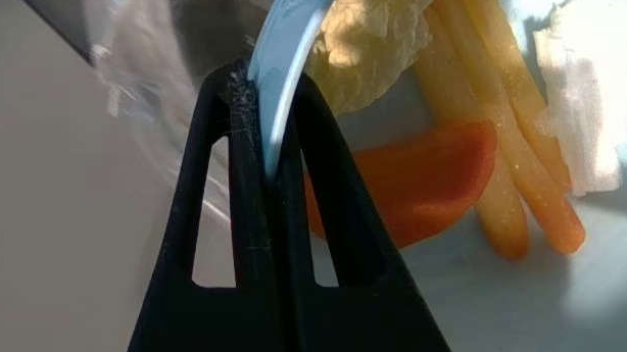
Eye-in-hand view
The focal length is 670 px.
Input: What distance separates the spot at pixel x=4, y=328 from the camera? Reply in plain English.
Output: Seen from the camera, the spot at pixel x=4, y=328 lies at a depth of 31.0 centimetres.
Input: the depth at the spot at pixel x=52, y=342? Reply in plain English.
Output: From where the picture was taken, the spot at pixel x=52, y=342 is about 32.7 centimetres away.
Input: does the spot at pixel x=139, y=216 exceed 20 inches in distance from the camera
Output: Nope
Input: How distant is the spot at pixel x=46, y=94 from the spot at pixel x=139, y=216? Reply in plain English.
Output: The spot at pixel x=139, y=216 and the spot at pixel x=46, y=94 sit about 11.0 centimetres from each other.
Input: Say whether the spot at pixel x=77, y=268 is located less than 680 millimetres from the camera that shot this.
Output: Yep
